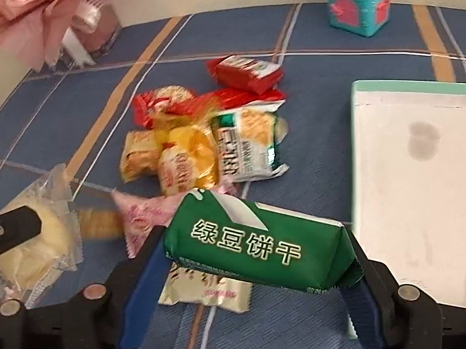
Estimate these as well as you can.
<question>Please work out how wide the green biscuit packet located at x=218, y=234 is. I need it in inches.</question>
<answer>1.0 inches</answer>
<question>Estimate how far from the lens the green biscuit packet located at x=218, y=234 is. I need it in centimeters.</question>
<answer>10.2 centimeters</answer>
